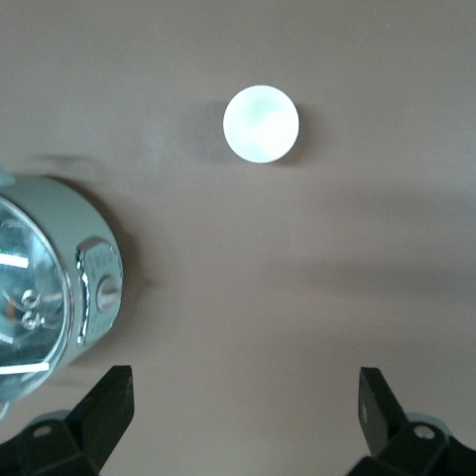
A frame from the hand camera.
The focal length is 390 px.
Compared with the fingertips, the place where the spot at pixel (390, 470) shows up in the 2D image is lower.
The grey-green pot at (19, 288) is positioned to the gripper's left.
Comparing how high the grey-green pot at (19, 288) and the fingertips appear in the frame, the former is higher.
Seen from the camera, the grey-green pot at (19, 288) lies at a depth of 18.3 in.
